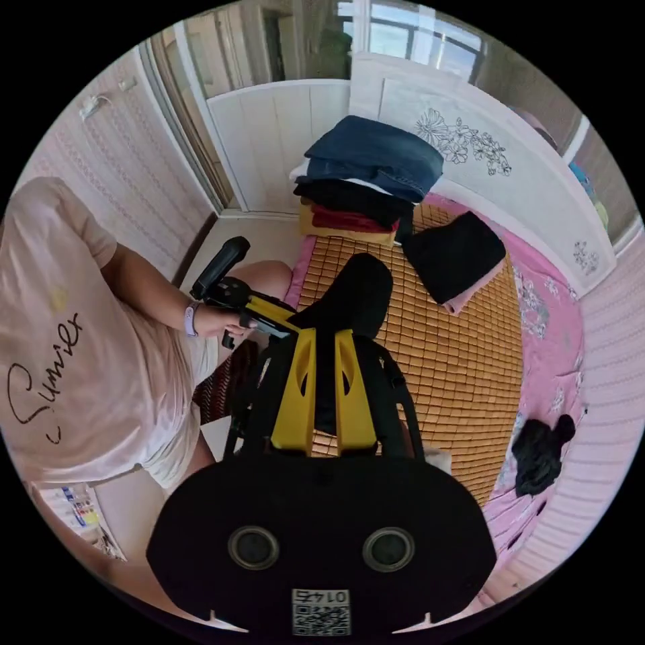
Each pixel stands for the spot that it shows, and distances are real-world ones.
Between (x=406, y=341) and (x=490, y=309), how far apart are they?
34.1cm

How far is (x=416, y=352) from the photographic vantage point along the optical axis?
0.41 metres

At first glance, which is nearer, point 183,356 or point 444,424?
point 183,356

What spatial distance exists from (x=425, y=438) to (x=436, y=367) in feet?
0.58

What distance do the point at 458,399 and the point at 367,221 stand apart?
0.51 m

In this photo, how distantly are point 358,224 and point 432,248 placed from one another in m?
0.21

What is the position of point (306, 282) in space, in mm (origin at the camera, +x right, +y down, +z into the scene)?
(-40, -116, 455)

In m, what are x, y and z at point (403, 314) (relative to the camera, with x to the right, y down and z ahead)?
(0.198, -0.036, 0.434)

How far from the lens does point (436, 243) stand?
423 mm

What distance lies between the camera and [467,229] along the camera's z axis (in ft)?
1.31

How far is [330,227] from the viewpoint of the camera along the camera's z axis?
0.46 metres

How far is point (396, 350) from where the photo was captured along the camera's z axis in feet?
1.36

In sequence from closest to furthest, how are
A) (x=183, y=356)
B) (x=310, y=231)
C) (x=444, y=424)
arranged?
(x=183, y=356) < (x=444, y=424) < (x=310, y=231)

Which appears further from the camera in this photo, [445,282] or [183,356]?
[445,282]

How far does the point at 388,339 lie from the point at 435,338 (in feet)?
0.43

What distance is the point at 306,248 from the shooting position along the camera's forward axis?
1.585 ft

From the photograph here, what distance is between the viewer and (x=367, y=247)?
478 millimetres

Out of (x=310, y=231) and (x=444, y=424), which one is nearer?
(x=444, y=424)

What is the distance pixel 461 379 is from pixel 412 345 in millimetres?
175

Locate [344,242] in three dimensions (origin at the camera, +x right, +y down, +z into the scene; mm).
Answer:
(60, -235, 479)

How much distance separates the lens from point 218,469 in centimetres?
4.3

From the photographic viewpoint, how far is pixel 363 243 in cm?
48.0

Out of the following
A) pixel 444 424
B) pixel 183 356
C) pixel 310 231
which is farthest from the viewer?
pixel 310 231
